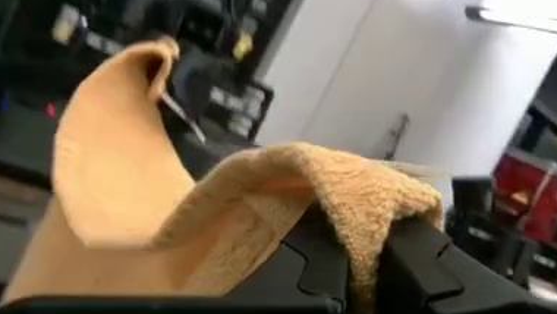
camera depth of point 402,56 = 308.8 centimetres
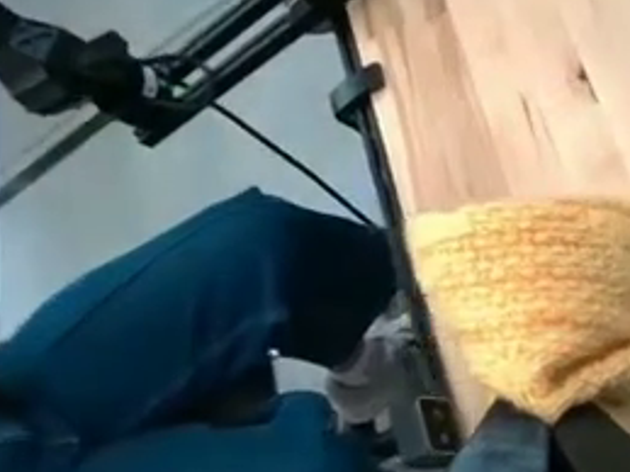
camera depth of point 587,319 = 9.9 centimetres
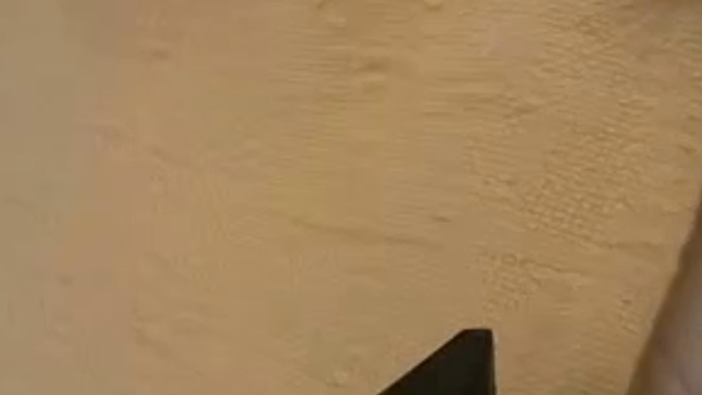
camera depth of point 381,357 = 16.6 centimetres
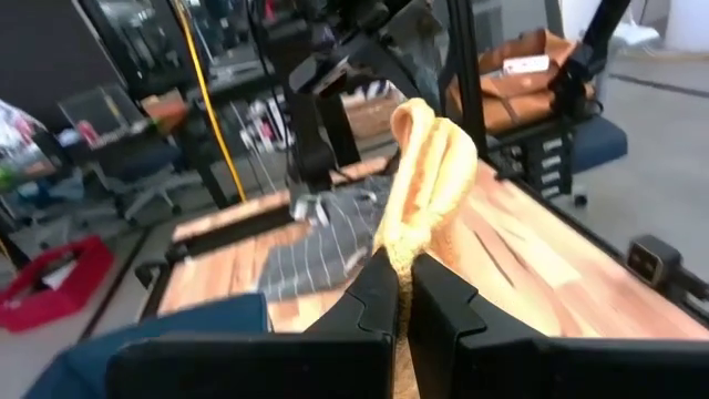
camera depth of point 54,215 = 337.9 centimetres
